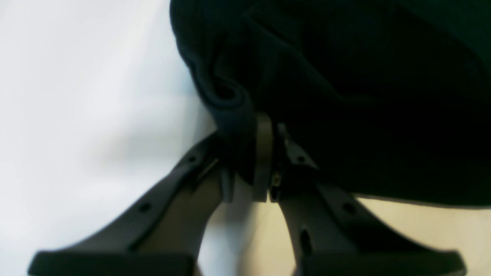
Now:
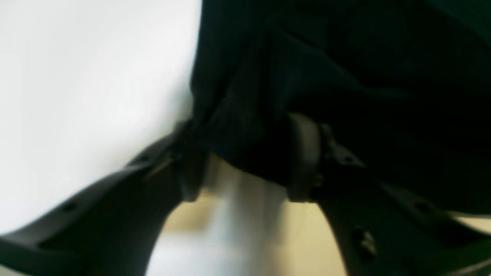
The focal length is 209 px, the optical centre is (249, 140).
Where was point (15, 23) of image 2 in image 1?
out of view
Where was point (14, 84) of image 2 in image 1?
out of view
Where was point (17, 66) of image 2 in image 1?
out of view
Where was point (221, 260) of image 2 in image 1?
out of view
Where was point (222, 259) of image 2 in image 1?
out of view
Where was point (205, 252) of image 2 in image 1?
out of view
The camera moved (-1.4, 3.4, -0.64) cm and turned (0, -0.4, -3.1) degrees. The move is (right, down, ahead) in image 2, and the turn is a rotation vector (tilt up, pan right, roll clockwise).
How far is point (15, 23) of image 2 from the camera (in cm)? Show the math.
Match in image 1: out of view, so can't triangulate
Depth ~ 12.1 cm
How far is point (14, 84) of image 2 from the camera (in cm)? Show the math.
Match in image 1: out of view, so can't triangulate
Depth ~ 11.2 cm
